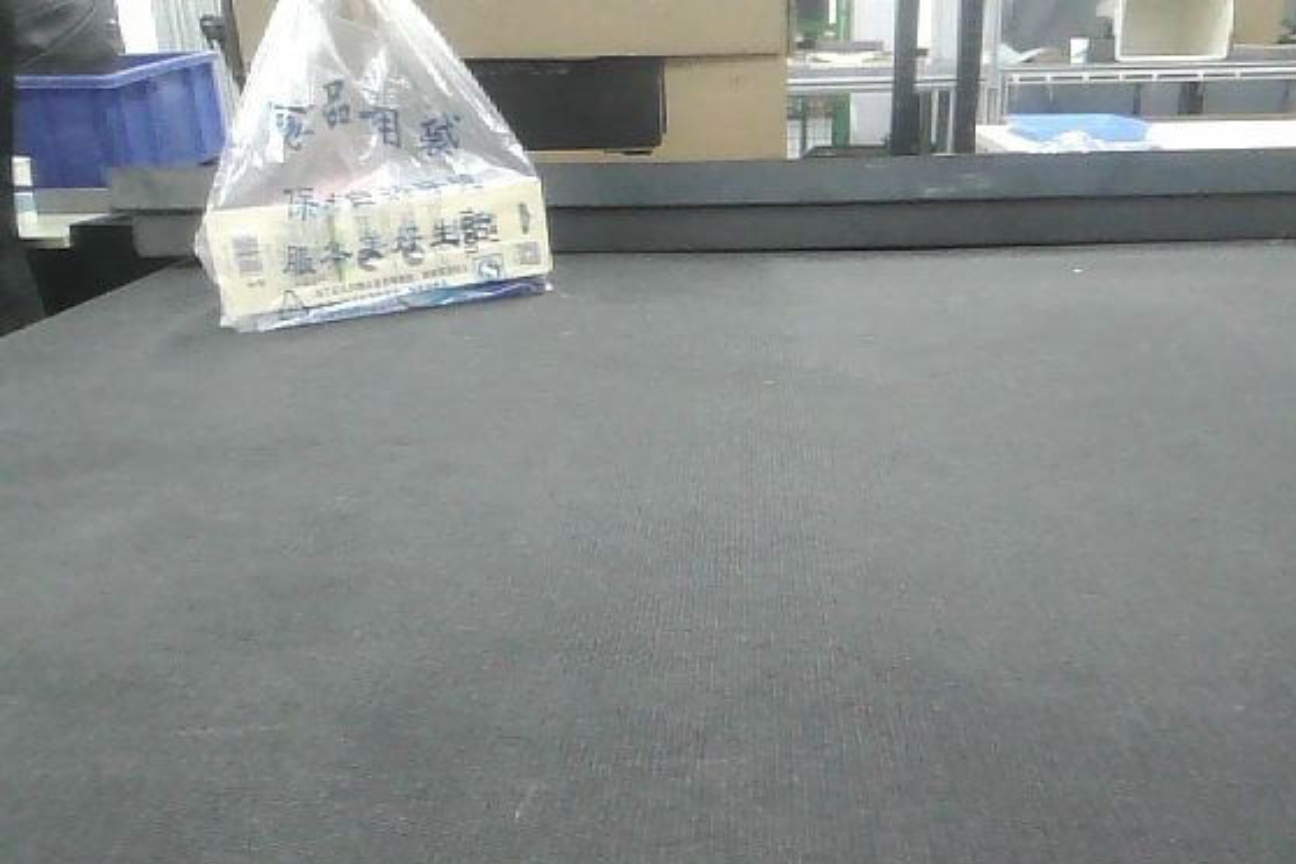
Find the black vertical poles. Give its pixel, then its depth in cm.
(904, 63), 204.9 cm
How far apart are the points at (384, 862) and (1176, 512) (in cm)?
35.2
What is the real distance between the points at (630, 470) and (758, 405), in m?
0.12
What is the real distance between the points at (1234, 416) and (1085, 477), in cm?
13.1
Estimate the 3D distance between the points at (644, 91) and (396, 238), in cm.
31.2
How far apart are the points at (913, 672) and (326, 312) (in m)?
0.61
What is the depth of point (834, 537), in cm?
46.4
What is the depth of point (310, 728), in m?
0.34
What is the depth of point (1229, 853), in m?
0.28
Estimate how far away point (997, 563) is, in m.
0.44
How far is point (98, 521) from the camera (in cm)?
49.7
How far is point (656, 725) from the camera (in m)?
0.34
